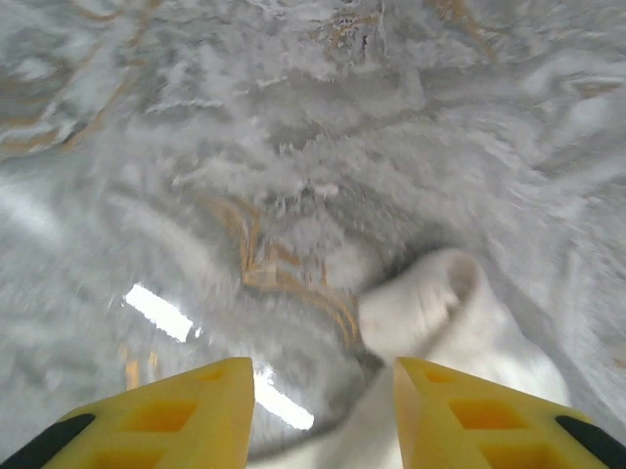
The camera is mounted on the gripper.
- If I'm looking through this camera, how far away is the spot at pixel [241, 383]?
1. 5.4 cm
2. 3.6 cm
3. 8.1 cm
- 3
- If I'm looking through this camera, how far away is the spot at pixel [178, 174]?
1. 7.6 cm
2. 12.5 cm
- 2
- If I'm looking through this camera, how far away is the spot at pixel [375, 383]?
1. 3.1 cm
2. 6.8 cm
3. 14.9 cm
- 3
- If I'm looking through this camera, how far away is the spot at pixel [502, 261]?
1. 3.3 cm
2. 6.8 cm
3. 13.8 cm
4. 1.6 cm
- 3
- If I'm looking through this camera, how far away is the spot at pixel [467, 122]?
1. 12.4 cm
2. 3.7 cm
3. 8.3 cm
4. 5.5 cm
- 1
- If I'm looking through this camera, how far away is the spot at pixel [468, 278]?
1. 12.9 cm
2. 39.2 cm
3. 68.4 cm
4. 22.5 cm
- 1
